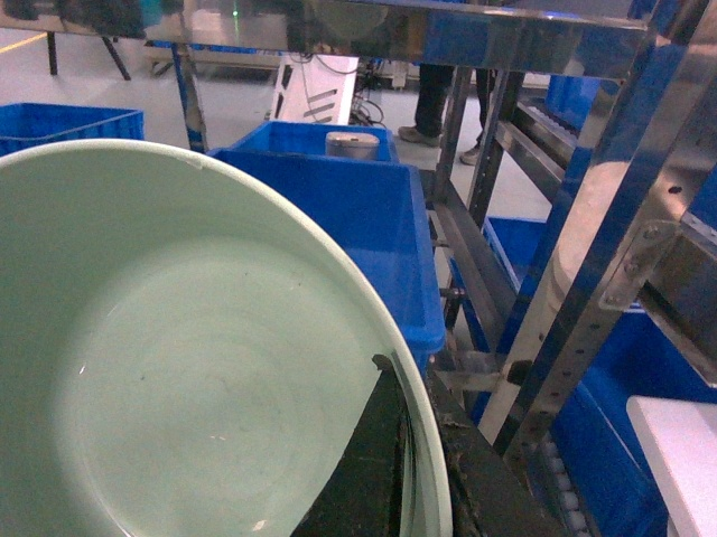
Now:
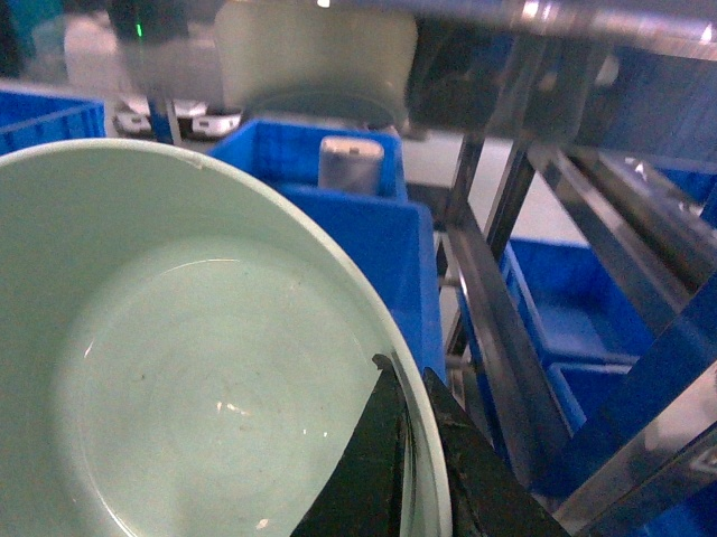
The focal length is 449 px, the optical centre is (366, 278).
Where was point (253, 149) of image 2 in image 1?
[270, 143]
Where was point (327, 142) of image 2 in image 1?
[331, 134]
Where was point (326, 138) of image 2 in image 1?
[330, 132]
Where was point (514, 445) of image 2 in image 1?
[490, 332]
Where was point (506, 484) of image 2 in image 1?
on the gripper
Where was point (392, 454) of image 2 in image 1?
on the gripper
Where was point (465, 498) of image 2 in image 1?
on the gripper
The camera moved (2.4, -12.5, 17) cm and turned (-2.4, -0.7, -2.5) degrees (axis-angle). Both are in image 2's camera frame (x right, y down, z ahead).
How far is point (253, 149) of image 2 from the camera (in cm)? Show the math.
Same point in image 1: (270, 143)
Lens distortion: small
Corrected for the turn = (270, 143) rotated by (2.4, 0.7, 2.5) degrees = (281, 119)
Shift in y = 119 - 149 = -30 px
Pixels from centre = 119 - 278 = -159 px
Depth = (focal length · move down - pixels from centre · move ahead) / shift = (449 · (-12.5) - (-159) · 17) / (-30) = (-5612.5 - (-2703)) / (-30) = -2909.5 / (-30) = 97.0 cm
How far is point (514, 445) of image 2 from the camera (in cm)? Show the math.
Same point in image 1: (490, 332)
Lens distortion: small
Corrected for the turn = (490, 332) rotated by (2.4, 0.7, 2.5) degrees = (493, 319)
Shift in y = 319 - 445 = -126 px
Pixels from centre = 319 - 278 = 41 px
Depth = (focal length · move down - pixels from centre · move ahead) / shift = (449 · (-12.5) - 41 · 17) / (-126) = (-5612.5 - 697) / (-126) = -6309.5 / (-126) = 50.1 cm
